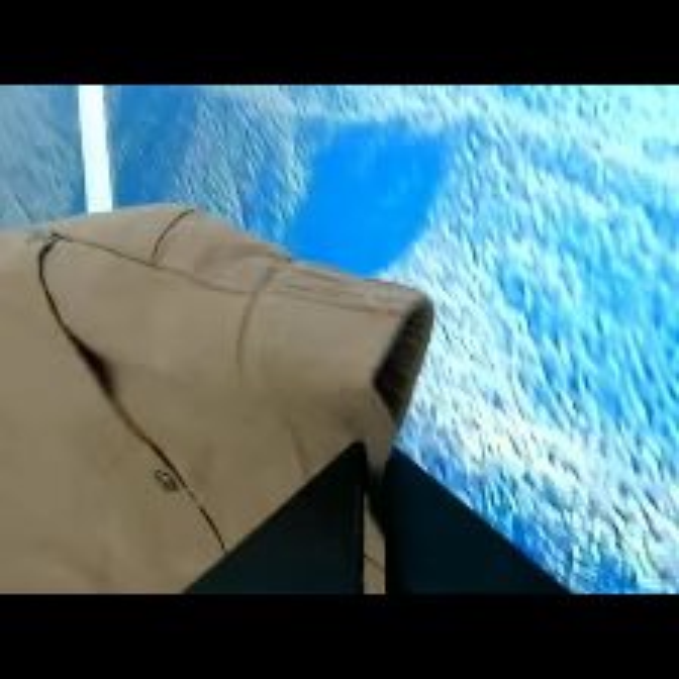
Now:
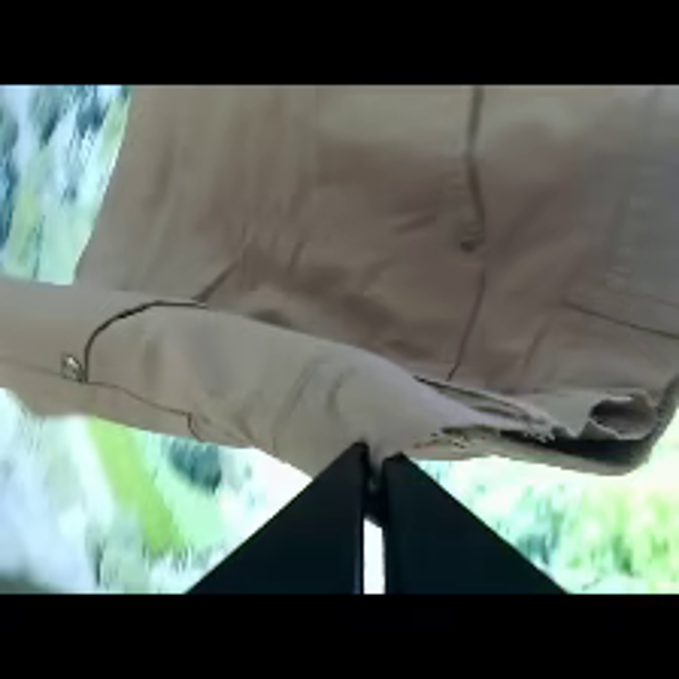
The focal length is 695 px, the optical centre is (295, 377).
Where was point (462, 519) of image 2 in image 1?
on the gripper
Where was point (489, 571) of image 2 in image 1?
on the gripper
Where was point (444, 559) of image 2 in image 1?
on the gripper
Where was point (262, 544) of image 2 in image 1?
on the gripper
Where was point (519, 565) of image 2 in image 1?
on the gripper
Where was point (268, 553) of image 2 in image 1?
on the gripper
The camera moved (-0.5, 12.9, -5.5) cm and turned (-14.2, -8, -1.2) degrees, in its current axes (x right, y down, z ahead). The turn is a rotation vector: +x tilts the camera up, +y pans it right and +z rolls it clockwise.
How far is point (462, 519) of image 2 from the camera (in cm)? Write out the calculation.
Same point in image 1: it moves with the camera, so can't triangulate
Estimated depth ~ 12.2 cm
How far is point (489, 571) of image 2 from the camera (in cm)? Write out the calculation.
Same point in image 1: it moves with the camera, so can't triangulate
Estimated depth ~ 10.4 cm
